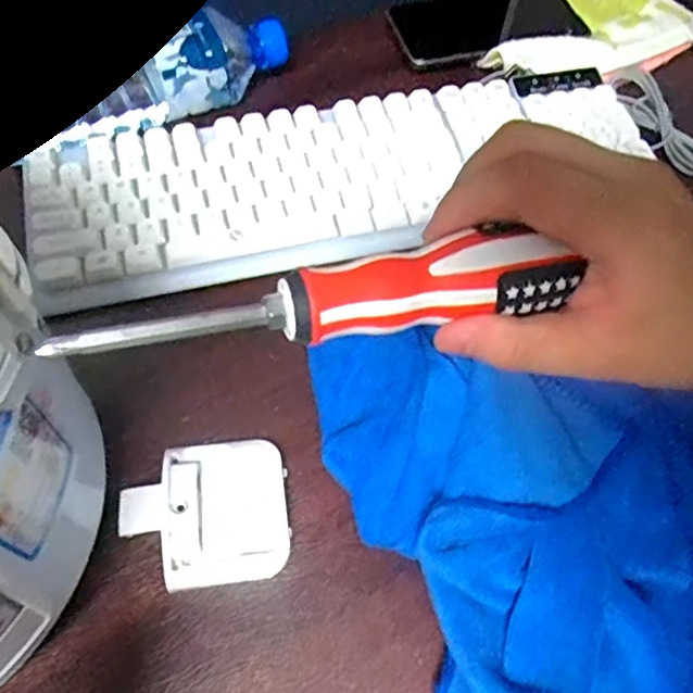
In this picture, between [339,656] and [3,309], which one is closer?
[3,309]

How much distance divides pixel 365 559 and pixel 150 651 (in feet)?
0.357

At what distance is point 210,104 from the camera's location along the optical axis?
47.1 cm

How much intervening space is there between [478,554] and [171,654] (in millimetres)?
149

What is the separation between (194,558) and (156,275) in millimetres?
172

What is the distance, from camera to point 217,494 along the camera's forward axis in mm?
329

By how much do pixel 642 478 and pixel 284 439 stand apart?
190mm

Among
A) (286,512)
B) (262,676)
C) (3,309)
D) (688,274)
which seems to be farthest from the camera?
(286,512)

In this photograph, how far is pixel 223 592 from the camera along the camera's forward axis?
0.313 metres

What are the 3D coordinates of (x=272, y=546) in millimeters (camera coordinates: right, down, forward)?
(-37, 98, 317)

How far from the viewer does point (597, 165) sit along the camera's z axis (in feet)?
0.671

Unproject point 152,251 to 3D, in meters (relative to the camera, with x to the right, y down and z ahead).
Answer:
(-0.118, -0.058, 0.394)

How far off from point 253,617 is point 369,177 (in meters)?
0.279

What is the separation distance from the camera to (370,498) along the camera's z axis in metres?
0.323

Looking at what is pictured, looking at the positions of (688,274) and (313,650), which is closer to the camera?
(688,274)

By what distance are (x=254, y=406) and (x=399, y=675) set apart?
0.154 m

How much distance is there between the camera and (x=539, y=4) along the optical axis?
64.1 centimetres

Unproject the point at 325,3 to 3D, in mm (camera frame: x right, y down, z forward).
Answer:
(-17, -272, 513)

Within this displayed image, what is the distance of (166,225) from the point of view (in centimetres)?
40.5

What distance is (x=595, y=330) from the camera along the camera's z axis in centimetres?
20.8

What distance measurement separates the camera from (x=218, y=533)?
318 millimetres

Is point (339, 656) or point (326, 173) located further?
point (326, 173)

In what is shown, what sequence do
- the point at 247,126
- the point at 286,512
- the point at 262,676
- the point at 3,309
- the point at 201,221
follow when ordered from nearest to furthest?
the point at 3,309, the point at 262,676, the point at 286,512, the point at 201,221, the point at 247,126
